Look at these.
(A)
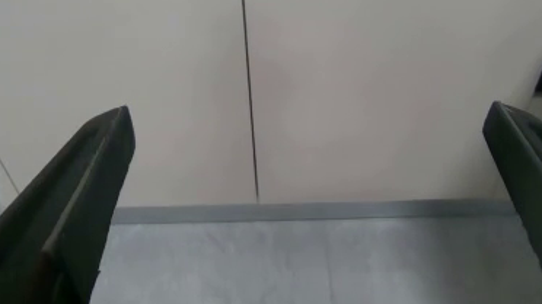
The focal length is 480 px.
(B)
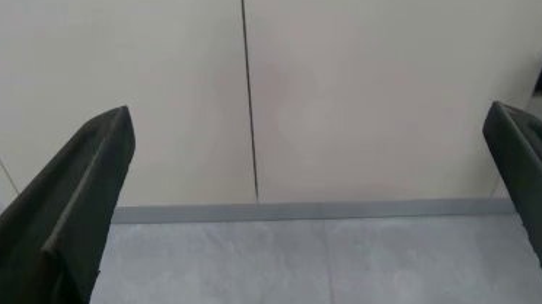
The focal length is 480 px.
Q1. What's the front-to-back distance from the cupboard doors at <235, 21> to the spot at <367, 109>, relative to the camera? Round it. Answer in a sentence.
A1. The depth of the spot at <367, 109> minus the depth of the cupboard doors at <235, 21> comes out to 11 centimeters.

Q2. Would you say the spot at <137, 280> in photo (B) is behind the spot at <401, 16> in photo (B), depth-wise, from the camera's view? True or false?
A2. true

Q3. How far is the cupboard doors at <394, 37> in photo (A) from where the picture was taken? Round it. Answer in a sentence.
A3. The cupboard doors at <394, 37> in photo (A) appears at a camera distance of 62 centimeters.

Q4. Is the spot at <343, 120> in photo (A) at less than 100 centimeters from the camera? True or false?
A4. true

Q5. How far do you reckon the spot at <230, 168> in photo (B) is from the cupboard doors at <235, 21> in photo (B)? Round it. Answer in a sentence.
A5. Measured point to point, the spot at <230, 168> in photo (B) and the cupboard doors at <235, 21> in photo (B) are 26 centimeters apart.

